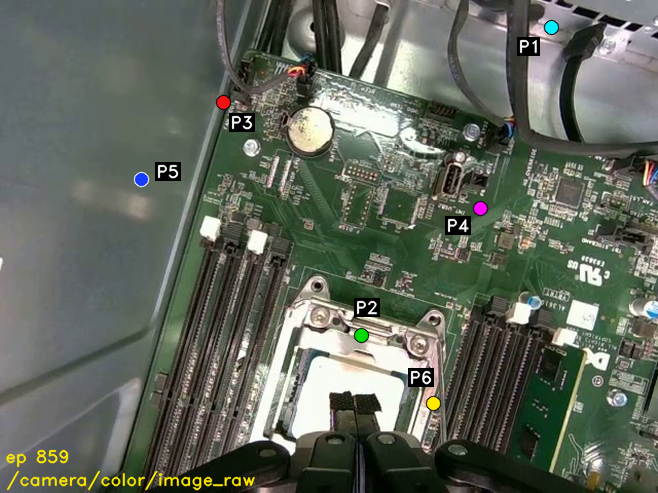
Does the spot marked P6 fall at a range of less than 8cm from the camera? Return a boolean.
false
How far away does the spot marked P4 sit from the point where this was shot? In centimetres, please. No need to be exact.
roughly 19cm
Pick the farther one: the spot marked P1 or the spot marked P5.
the spot marked P1
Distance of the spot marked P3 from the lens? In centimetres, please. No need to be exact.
roughly 18cm
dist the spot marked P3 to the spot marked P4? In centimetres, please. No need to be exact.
roughly 13cm
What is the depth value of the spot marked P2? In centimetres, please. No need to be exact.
roughly 18cm
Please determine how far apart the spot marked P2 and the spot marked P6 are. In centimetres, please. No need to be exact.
roughly 5cm
